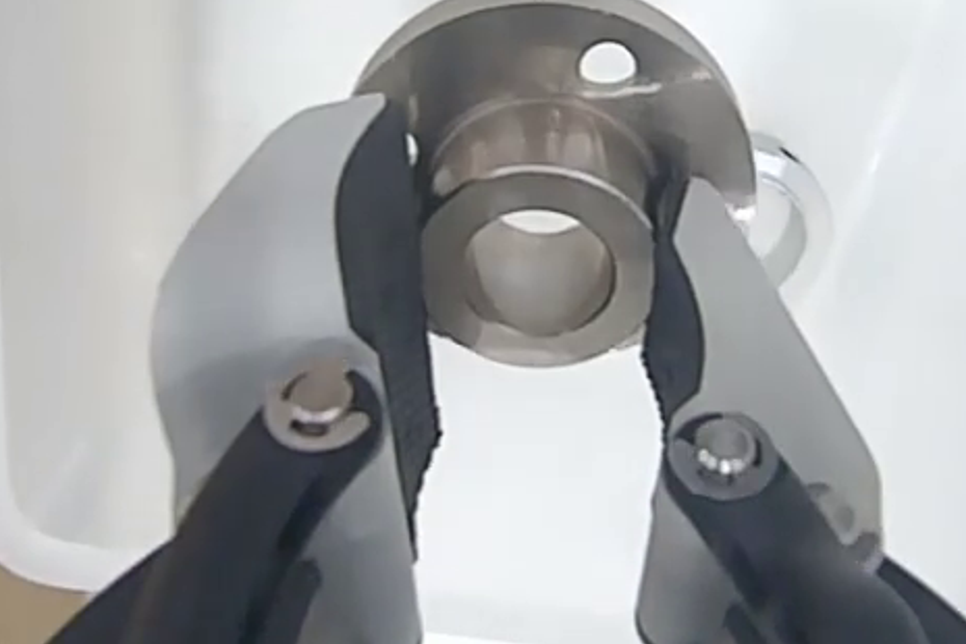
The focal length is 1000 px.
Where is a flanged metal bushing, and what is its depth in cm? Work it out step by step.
Pixel: (547, 59)
Endpoints: (424, 210), (735, 108)
Size in the image = sqrt((735 - 424)**2 + (210 - 108)**2) = 327 px
True size ~ 4.2 cm
Depth = focal length * true size / size in the image = 1000 * 4.2 / 327 = 12.8 cm
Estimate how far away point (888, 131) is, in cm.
25.2
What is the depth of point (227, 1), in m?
0.24
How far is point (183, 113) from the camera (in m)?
0.25
